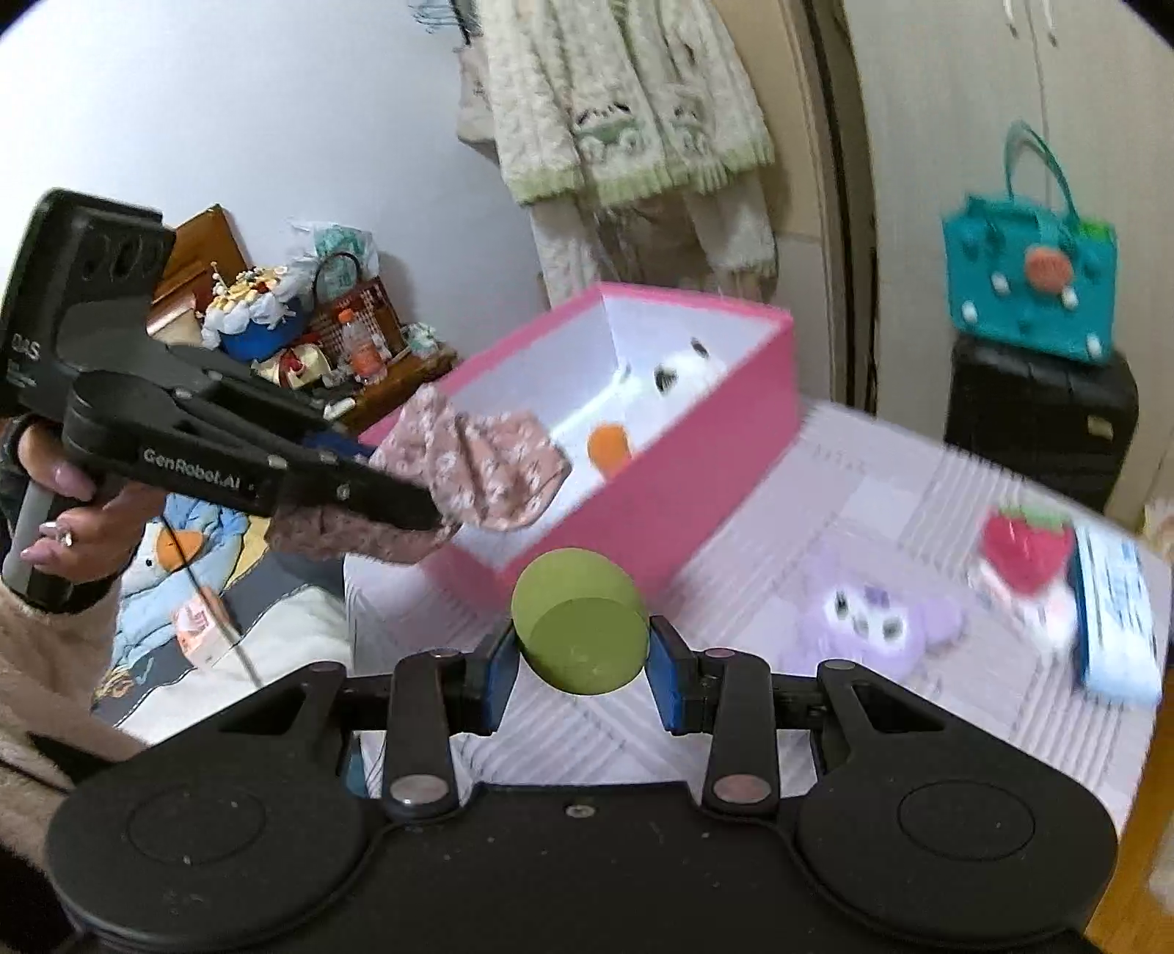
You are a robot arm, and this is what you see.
If an editor dragged the two together until they overlapped, respecting occlusion by depth, which of the purple plush or the green egg-shaped sponge would stay fully visible? -> the green egg-shaped sponge
Suppose the purple plush and the green egg-shaped sponge switched positions. On which side of the green egg-shaped sponge would the purple plush then be, left or right? -> left
Would the purple plush need a longer hook than the green egg-shaped sponge to pull it in to the camera? -> yes
If the image were wrongly displayed as its mirror image, which way would one look from the purple plush to find the green egg-shaped sponge, right or left? -> right
